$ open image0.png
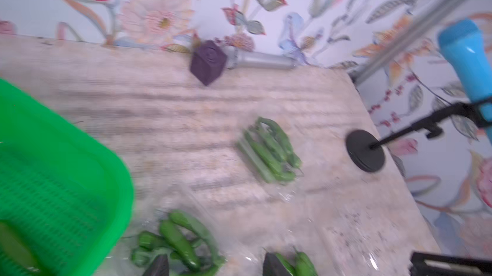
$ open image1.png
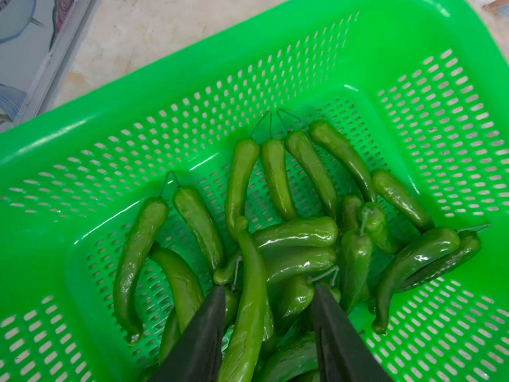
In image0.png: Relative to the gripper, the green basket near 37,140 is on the left.
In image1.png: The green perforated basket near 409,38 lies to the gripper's right.
